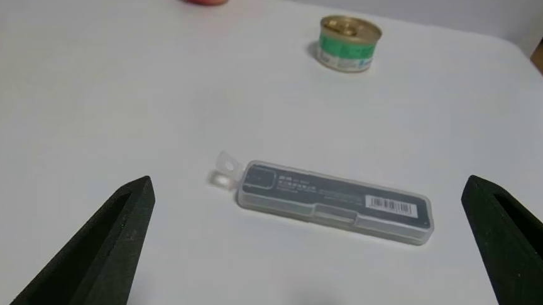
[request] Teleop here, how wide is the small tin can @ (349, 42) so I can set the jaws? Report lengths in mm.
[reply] 59 mm
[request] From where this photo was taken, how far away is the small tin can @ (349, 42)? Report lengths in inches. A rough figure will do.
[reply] 17 in
